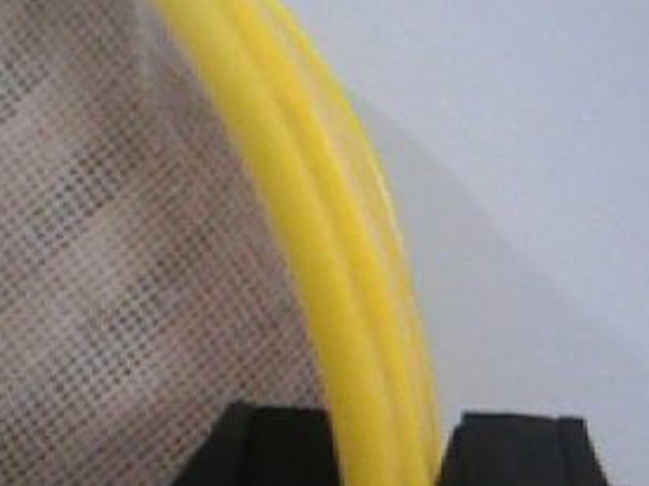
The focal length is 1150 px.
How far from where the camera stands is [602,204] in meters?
0.25

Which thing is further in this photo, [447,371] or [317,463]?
[447,371]

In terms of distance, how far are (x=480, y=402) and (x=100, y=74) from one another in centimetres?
11.8

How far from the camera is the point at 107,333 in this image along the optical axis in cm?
16.4

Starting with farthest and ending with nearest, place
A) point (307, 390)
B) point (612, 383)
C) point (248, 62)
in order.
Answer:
point (612, 383), point (307, 390), point (248, 62)

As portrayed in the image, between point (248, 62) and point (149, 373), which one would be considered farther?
point (149, 373)

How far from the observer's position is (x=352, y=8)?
264 millimetres

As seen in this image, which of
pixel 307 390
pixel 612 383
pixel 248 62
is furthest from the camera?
pixel 612 383

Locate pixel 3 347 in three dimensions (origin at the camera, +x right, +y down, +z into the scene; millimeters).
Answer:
(-44, 15, 165)

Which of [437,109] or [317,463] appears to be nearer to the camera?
[317,463]

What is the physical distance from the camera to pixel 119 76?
16.4 cm

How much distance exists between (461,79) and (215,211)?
0.368ft

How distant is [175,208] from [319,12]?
11.3 centimetres

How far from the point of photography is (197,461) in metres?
0.10

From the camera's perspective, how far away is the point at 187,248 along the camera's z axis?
163 millimetres

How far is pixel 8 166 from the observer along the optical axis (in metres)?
0.17

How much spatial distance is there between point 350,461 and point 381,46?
0.18 meters

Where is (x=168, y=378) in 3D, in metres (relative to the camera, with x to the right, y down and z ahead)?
(-0.021, 0.019, 0.162)

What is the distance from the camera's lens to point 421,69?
0.26m

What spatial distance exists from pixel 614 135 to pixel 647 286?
35 millimetres

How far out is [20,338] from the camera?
16.5 centimetres

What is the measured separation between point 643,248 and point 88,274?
134 millimetres

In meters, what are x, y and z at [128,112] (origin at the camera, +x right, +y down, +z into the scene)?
(-0.027, -0.018, 0.164)
